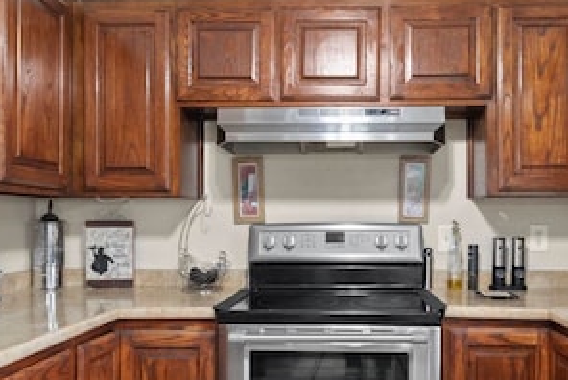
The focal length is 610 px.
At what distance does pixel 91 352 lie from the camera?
78.3 inches

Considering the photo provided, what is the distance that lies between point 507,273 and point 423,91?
871 millimetres

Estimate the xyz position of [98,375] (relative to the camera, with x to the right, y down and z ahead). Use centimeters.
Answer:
(-61, 61, 204)

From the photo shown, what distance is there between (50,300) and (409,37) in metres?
1.74

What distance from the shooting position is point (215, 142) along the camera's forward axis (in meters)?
2.82

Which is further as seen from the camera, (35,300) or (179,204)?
(179,204)

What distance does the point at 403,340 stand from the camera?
204cm

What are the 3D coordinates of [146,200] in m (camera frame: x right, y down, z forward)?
(-0.62, 0.05, 2.85)

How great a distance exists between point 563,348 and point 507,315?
0.68 feet

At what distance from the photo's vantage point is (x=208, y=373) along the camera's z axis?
2.15 meters

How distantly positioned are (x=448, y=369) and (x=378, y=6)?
4.69 ft

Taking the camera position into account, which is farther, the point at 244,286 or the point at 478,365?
the point at 244,286

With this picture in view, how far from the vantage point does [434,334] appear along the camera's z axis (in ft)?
6.68

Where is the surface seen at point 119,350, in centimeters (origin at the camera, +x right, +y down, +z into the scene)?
(-57, 57, 218)

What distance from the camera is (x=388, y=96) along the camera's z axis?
2435 millimetres

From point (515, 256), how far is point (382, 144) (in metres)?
0.75

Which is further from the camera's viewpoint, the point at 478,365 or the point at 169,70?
the point at 169,70

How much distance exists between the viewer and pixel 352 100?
8.07 feet

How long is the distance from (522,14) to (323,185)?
3.59 ft

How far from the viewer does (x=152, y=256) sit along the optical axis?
9.31 ft

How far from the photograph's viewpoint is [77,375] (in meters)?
1.91
